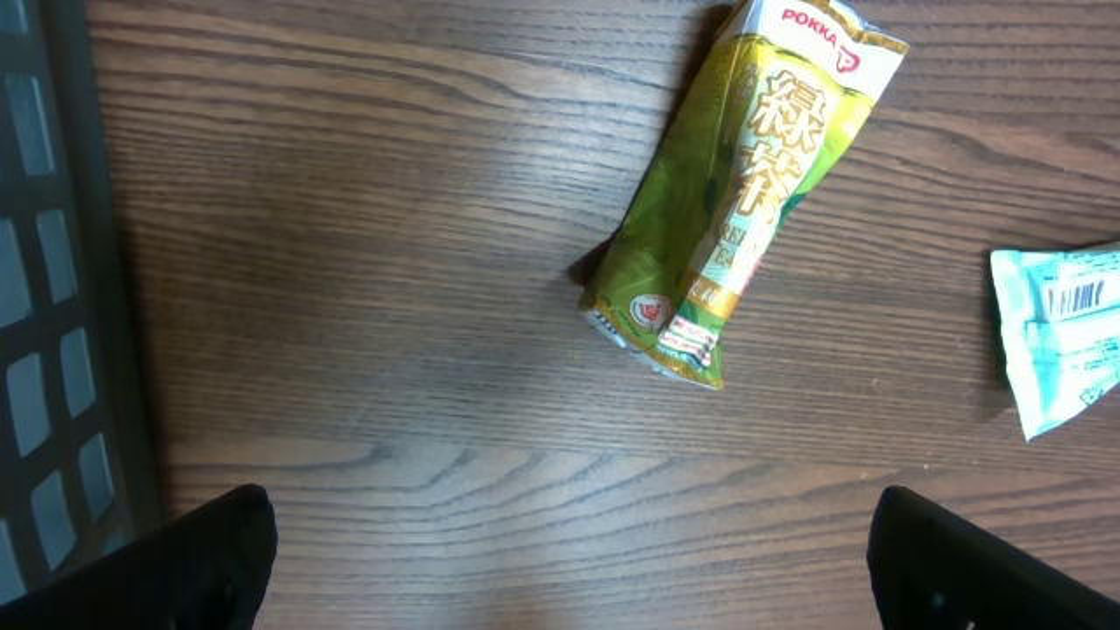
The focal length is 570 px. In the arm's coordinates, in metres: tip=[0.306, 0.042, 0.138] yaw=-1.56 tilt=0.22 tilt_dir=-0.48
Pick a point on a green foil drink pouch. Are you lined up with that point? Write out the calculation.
Green foil drink pouch: at (798, 69)
Where the gripper would land: (523, 305)
Error right in the picture ≈ 0.082 m
Error up in the picture ≈ 0.086 m
Picture right, in the arm's axes = (cos(yaw), sin(yaw)) = (cos(-1.56), sin(-1.56)) = (0.011, -1.000)
Picture up, in the arm's axes = (-sin(yaw), cos(yaw)) = (1.000, 0.011)
Move = error right × picture right + error up × picture up = 0.082 × (0.011, -1.000) + 0.086 × (1.000, 0.011) = (0.087, -0.081) m
New position = tip + move = (0.306, 0.042) + (0.087, -0.081) = (0.393, -0.039) m
Distance to move = √(0.087² + (-0.081)²) = 0.119 m
Lined up (within 0.02 m)? 0.119 ≥ 0.02, so no
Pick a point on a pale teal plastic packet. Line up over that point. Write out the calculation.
Pale teal plastic packet: at (1056, 286)
Where the gripper would land: (523, 305)
Error right in the picture ≈ 0.244 m
Error up in the picture ≈ 0.006 m
Picture right, in the arm's axes = (cos(yaw), sin(yaw)) = (cos(-1.56), sin(-1.56)) = (0.011, -1.000)
Picture up, in the arm's axes = (-sin(yaw), cos(yaw)) = (1.000, 0.011)
Move = error right × picture right + error up × picture up = 0.244 × (0.011, -1.000) + 0.006 × (1.000, 0.011) = (0.009, -0.244) m
New position = tip + move = (0.306, 0.042) + (0.009, -0.244) = (0.315, -0.202) m
Distance to move = √(0.009² + (-0.244)²) = 0.244 m
Already lined up (within 0.02 m)? 0.244 ≥ 0.02, so no
